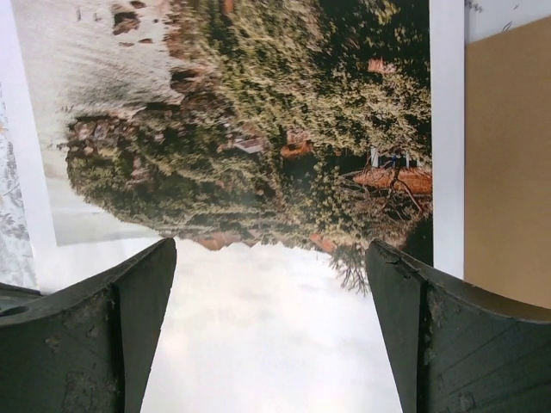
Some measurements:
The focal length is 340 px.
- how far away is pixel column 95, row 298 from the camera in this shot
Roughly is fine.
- ~3 inches.
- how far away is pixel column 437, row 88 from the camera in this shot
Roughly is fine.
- ~8 inches.
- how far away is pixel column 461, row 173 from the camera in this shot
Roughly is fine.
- ~8 inches.
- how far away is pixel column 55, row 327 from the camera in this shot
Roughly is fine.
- ~3 inches.
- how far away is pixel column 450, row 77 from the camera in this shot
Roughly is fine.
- ~7 inches.
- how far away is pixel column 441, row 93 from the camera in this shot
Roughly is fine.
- ~8 inches.
